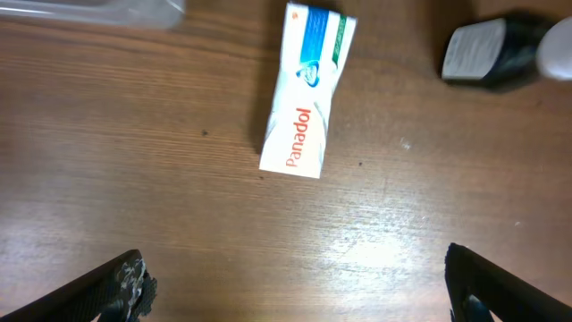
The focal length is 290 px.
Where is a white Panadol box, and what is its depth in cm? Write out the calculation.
Position in the image: (307, 89)
Edges: (276, 86), (332, 95)
Span in pixels = √((332 − 276)² + (95 − 86)²) = 57 px
Real span ≈ 4.2 cm
Depth = focal length × real span ÷ span in pixels = 290 × 4.2 ÷ 57 = 21.4 cm
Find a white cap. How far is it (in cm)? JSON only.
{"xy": [558, 51], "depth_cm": 14.2}
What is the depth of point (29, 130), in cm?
23.7
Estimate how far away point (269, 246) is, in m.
0.28
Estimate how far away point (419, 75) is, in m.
0.24
